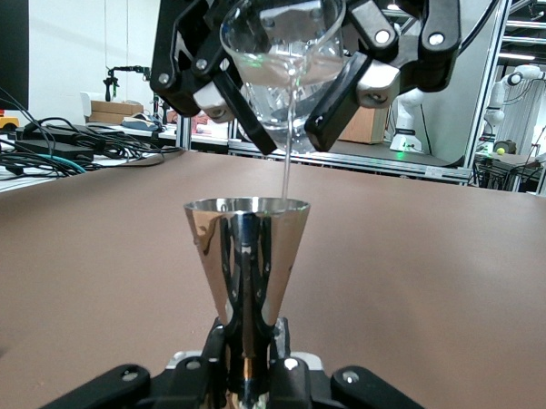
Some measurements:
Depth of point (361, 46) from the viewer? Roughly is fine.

0.19 m

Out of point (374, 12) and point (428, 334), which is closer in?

point (374, 12)

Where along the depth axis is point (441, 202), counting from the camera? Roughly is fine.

0.82 m

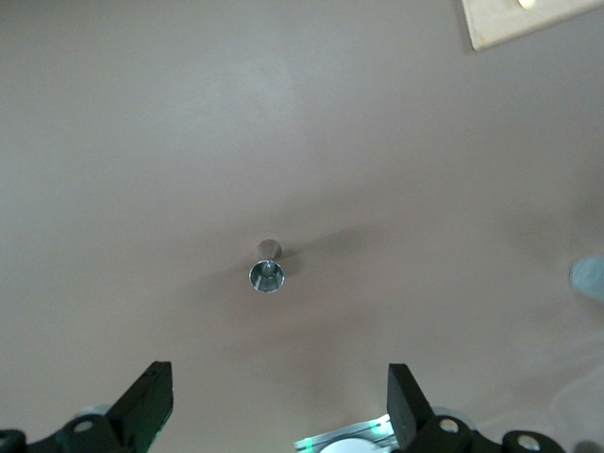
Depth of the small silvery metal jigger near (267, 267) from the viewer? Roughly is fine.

0.52 m

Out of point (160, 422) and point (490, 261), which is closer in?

point (160, 422)

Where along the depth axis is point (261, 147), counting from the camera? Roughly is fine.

0.57 m

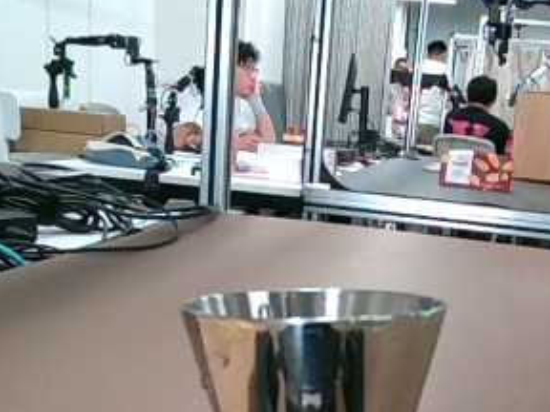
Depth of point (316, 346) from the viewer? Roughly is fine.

0.10 m

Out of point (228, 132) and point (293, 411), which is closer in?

point (293, 411)

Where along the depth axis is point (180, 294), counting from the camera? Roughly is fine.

0.71 m

